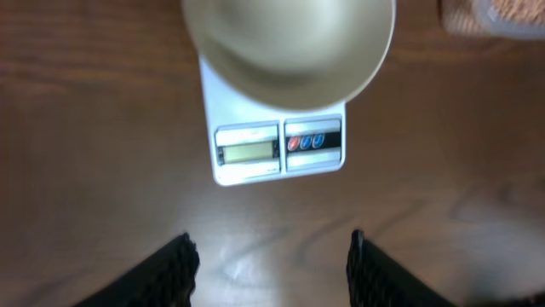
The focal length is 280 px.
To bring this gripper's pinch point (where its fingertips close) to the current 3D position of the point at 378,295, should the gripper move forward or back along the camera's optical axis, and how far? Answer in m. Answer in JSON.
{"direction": "back", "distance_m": 0.021}

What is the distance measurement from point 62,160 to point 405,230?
1.372 feet

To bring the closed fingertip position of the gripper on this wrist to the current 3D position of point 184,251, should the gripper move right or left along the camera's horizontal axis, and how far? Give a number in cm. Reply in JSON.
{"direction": "left", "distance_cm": 2.8}

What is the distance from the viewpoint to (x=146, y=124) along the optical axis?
0.286 m

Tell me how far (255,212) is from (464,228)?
0.317m

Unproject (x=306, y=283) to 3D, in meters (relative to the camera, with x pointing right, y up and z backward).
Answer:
(0.041, -0.165, -0.352)

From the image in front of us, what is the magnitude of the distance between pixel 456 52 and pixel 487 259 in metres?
0.317

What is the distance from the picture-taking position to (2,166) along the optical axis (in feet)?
0.852

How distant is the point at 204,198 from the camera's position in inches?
12.16

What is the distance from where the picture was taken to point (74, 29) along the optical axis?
261mm

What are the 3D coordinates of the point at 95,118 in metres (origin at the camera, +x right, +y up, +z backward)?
(-0.179, 0.036, -0.274)

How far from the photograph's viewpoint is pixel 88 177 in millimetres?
279

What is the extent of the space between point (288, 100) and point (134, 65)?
0.165 m

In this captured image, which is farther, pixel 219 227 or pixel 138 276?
pixel 219 227

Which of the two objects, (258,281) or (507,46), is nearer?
(258,281)

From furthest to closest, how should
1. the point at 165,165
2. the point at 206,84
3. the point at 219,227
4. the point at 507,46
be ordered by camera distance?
the point at 507,46, the point at 219,227, the point at 165,165, the point at 206,84

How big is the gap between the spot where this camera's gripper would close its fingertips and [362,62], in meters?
0.199

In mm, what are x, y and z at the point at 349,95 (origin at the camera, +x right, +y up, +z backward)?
(60, 47, -222)

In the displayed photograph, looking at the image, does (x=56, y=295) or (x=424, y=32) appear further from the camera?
(x=424, y=32)

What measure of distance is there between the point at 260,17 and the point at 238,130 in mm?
111

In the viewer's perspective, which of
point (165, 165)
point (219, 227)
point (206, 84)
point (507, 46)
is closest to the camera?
point (206, 84)

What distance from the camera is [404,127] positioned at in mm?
362

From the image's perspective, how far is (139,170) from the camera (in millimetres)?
289

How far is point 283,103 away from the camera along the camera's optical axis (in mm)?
221

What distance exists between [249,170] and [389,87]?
0.207 m

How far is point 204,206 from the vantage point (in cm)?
31.0

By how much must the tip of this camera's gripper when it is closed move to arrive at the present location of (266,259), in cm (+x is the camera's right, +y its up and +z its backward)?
(-0.9, -9.4, -24.0)
